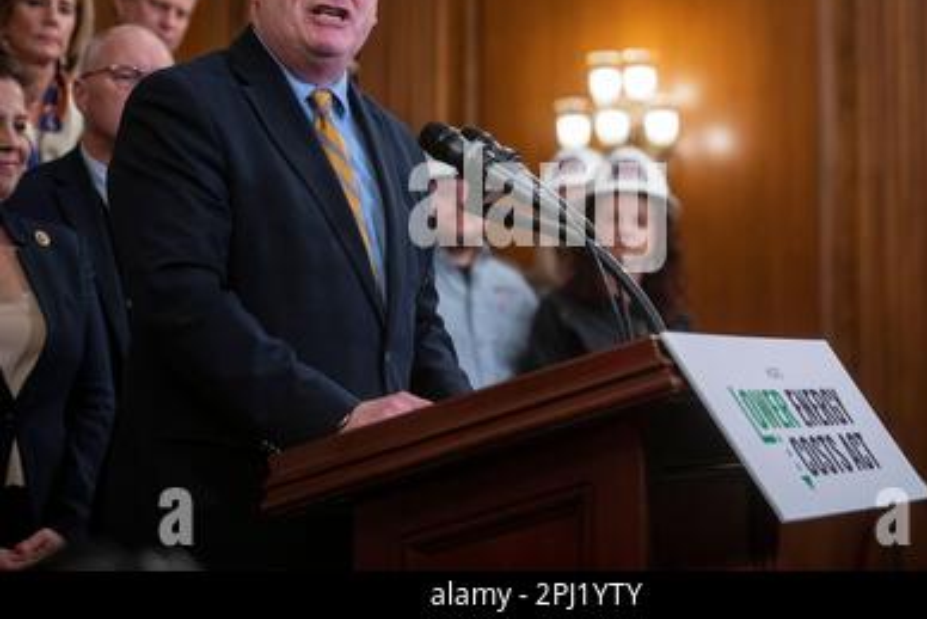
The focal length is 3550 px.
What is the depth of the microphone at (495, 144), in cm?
464.5
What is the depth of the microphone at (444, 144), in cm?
460.9
